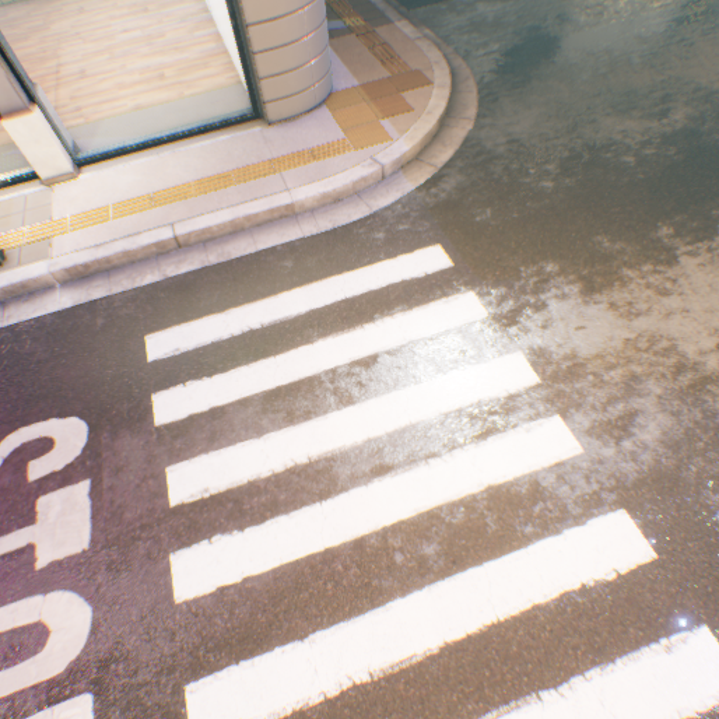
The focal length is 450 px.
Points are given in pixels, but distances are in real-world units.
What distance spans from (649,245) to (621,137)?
1914 millimetres

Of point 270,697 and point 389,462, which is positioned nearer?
point 270,697

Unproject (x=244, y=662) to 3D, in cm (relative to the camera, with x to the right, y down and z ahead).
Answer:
(-75, 195, 280)

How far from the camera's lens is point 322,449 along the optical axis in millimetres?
3598

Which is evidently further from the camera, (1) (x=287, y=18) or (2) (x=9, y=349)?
(1) (x=287, y=18)

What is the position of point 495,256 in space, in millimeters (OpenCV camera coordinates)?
(1388, -1051, 4705)

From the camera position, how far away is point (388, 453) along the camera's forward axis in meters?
3.55

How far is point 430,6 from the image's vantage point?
836cm

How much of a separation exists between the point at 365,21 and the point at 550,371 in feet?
23.2

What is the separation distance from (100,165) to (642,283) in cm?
651

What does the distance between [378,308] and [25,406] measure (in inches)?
135

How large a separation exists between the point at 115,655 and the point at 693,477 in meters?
4.20

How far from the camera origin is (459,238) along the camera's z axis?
4890 millimetres

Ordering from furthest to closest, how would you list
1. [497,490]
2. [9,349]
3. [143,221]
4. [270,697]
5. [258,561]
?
[143,221] > [9,349] > [497,490] > [258,561] > [270,697]

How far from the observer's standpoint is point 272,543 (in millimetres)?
3204

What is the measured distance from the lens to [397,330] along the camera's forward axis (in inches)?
167

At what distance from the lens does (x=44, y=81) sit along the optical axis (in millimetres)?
7352

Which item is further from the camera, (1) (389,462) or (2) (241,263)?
(2) (241,263)

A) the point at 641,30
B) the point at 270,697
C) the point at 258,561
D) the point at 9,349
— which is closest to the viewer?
the point at 270,697

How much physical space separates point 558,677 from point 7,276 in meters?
6.08

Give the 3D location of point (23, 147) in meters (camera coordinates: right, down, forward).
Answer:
(-3.98, -2.50, 5.17)

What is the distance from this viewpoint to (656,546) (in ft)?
10.1

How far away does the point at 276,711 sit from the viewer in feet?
8.69
